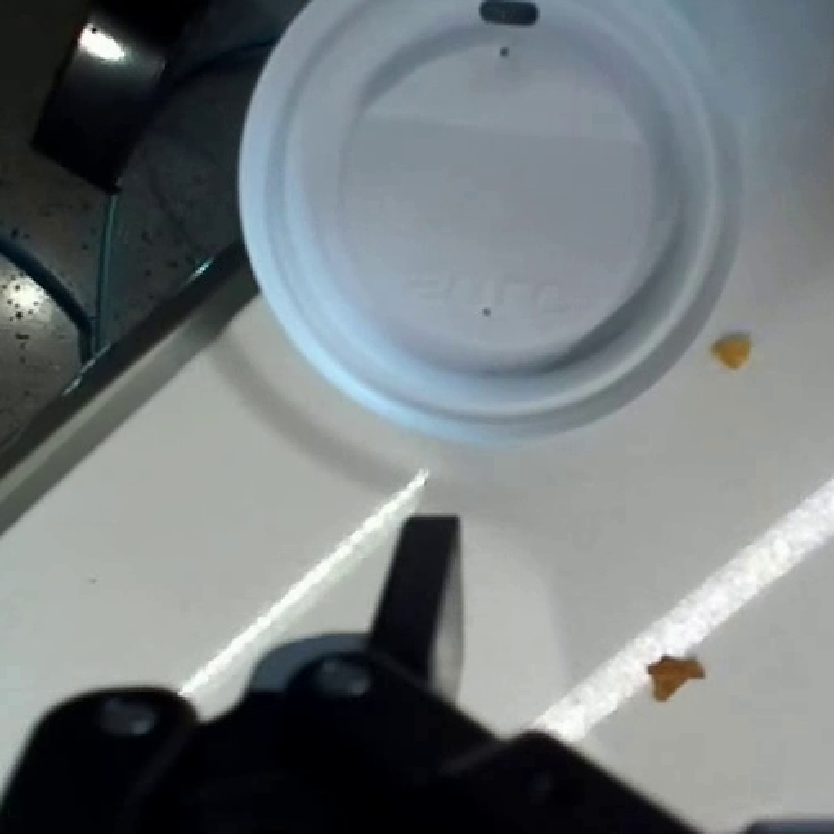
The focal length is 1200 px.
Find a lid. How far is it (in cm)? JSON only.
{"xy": [491, 183], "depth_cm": 23.7}
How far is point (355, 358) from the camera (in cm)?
23.7
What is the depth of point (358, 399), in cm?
23.4
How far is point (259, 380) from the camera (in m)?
0.249
